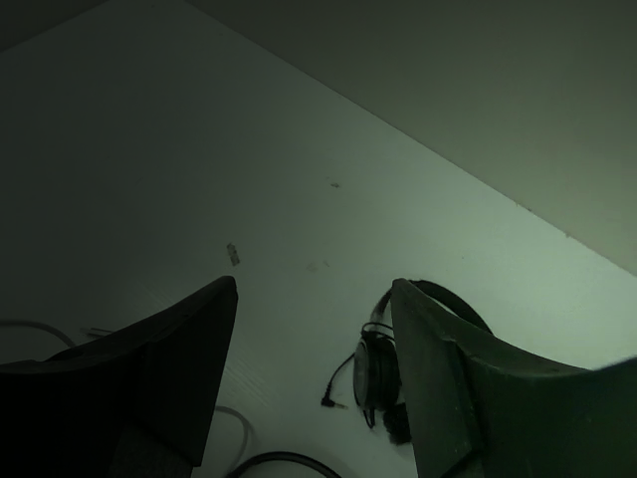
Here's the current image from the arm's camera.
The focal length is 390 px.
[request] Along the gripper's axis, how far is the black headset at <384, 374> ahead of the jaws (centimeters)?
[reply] About 5.5 centimeters.
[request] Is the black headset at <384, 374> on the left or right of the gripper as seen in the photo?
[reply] Going by the photo, right.
